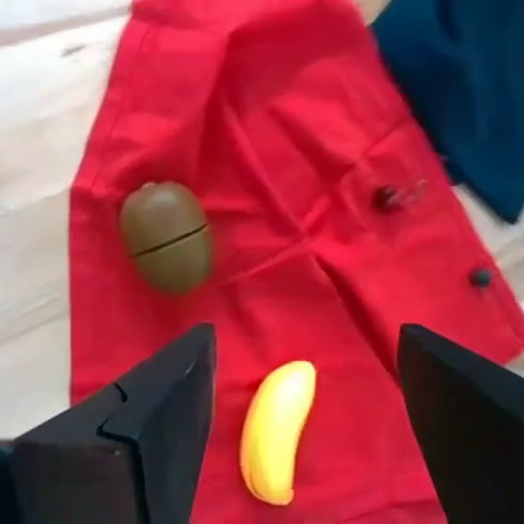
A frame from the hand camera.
The estimated width of the brown egg-shaped toy fruit is 4.7 cm.
distance from the brown egg-shaped toy fruit @ column 162, row 217 to the red cloth @ column 252, row 111 is roughly 11.3 cm
Between the brown egg-shaped toy fruit and the red cloth, the greater distance from the camera belongs to the red cloth.
